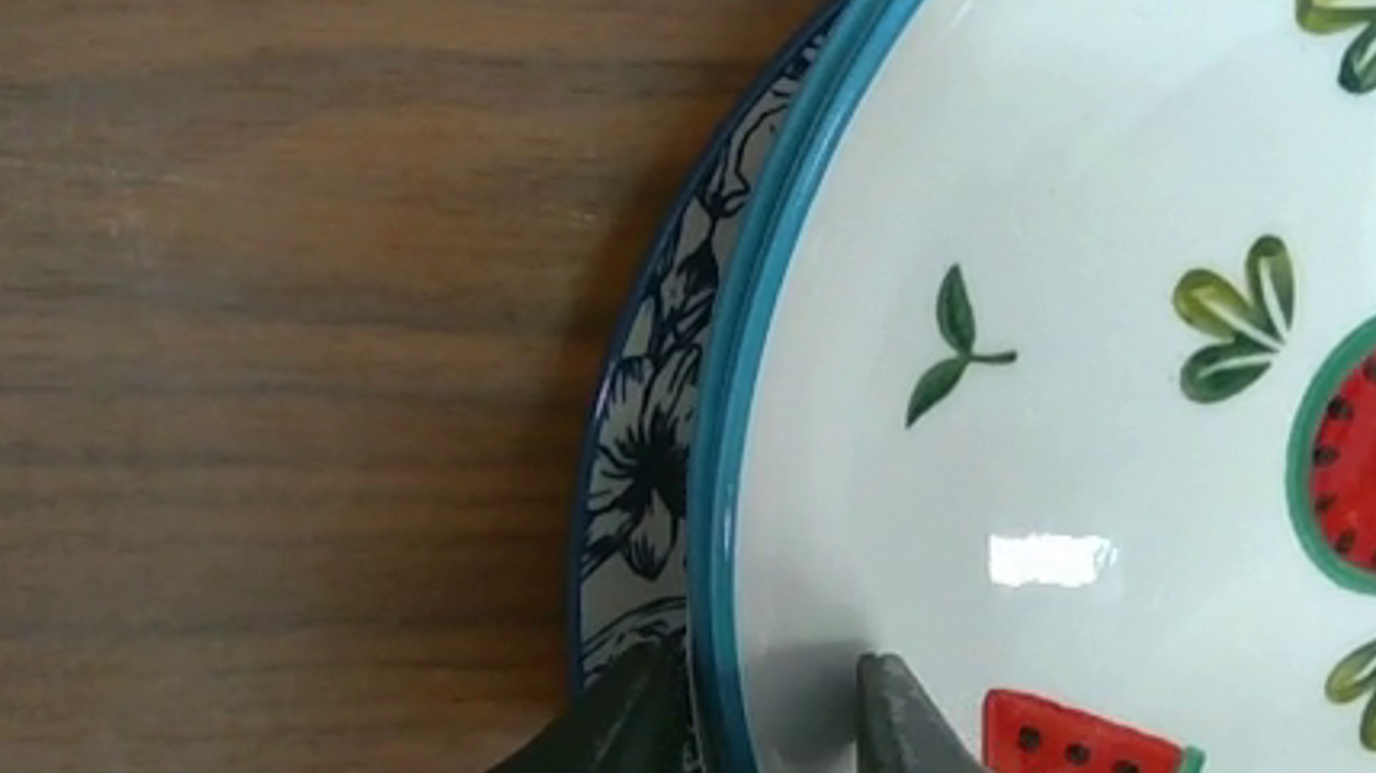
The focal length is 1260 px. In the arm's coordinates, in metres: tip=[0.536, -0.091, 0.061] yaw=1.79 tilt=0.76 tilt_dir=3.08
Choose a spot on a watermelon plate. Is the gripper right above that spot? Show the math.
Watermelon plate: pixel (1201, 492)
Spot straight below the gripper: (766, 675)
Offset right in the image ≈ 0.058 m
Offset up in the image ≈ 0.020 m
Image right, in the arm's axes = (cos(yaw), sin(yaw)) = (cos(1.79), sin(1.79)) = (-0.217, 0.976)
Image up, in the arm's axes = (-sin(yaw), cos(yaw)) = (-0.976, -0.217)
Move = offset right × image right + offset up × image up = 0.058 × (-0.217, 0.976) + 0.020 × (-0.976, -0.217) = (-0.032, 0.052) m
Goal = tip + move = (0.536, -0.091) + (-0.032, 0.052) = (0.504, -0.039) m
Distance to move = √((-0.032)² + 0.052²) = 0.061 m
Lined up (within 0.02 m)? 0.061 ≥ 0.02, so no
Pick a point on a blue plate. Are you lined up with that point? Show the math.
Blue plate: pixel (639, 492)
Spot straight below the gripper: (766, 675)
Offset right in the image ≈ -0.013 m
Offset up in the image ≈ 0.019 m
Image right, in the arm's axes = (cos(yaw), sin(yaw)) = (cos(1.79), sin(1.79)) = (-0.217, 0.976)
Image up, in the arm's axes = (-sin(yaw), cos(yaw)) = (-0.976, -0.217)
Move = offset right × image right + offset up × image up = -0.013 × (-0.217, 0.976) + 0.019 × (-0.976, -0.217) = (-0.016, -0.017) m
Goal = tip + move = (0.536, -0.091) + (-0.016, -0.017) = (0.520, -0.108) m
Distance to move = √((-0.016)² + (-0.017)²) = 0.023 m
Lined up (within 0.02 m)? 0.023 ≥ 0.02, so no
